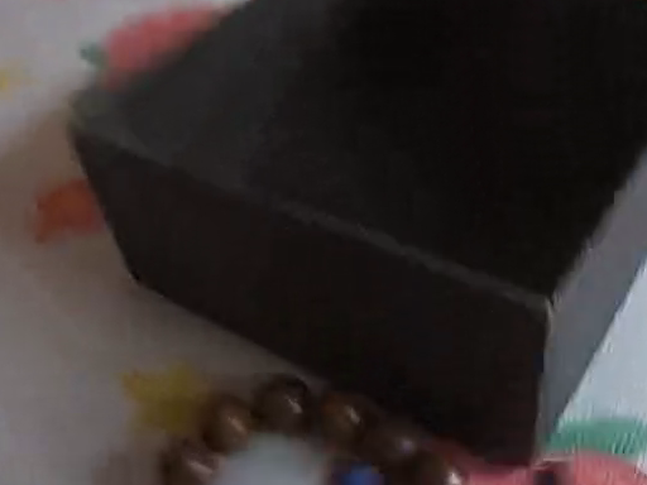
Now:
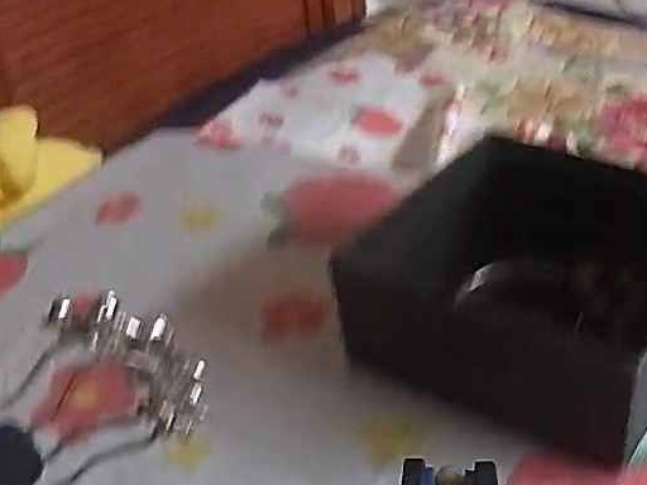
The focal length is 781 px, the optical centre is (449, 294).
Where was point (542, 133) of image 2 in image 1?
out of view
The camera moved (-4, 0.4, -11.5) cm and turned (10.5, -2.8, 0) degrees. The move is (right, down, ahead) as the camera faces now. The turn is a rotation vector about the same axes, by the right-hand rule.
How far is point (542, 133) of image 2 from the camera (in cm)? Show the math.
Same point in image 1: out of view, so can't triangulate
Depth by eye ≈ 107.9 cm
